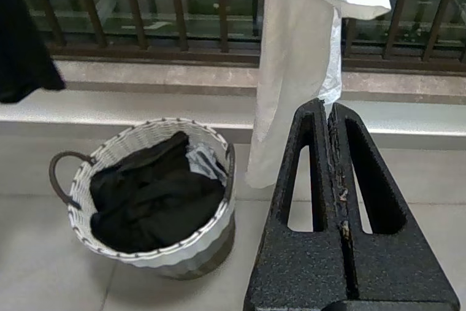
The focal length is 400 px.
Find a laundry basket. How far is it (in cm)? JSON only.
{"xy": [183, 254], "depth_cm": 84.8}
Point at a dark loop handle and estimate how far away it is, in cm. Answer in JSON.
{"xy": [85, 158], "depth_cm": 92.6}
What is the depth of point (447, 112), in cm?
135.0
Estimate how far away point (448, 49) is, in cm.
132.4
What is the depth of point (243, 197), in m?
1.275
